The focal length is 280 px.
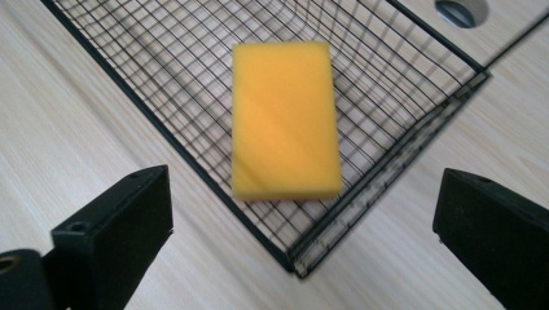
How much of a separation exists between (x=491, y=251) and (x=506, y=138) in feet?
0.671

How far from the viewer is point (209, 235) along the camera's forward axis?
19.6 centimetres

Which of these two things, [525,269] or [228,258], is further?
[228,258]

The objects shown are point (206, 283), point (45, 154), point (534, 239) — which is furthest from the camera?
point (45, 154)

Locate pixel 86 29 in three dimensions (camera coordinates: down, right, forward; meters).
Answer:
(-0.110, -0.164, 0.243)

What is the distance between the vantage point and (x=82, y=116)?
0.719ft

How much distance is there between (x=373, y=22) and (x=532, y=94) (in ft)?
0.481

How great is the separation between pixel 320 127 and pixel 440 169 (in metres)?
0.107

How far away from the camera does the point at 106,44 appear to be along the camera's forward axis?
0.780 ft

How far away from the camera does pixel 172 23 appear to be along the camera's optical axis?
0.806ft

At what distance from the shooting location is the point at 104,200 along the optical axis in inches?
2.68

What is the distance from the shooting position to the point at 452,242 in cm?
8.4

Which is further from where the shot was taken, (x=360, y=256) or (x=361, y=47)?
(x=361, y=47)

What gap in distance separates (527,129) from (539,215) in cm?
22.1

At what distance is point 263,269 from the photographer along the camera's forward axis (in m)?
0.191

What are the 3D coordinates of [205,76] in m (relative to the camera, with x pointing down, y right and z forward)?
(-0.064, -0.057, 0.231)

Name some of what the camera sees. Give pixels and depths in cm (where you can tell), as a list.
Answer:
- sponge (285, 119): 18.4 cm
- basket (413, 136)

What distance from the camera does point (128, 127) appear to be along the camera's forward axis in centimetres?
21.8
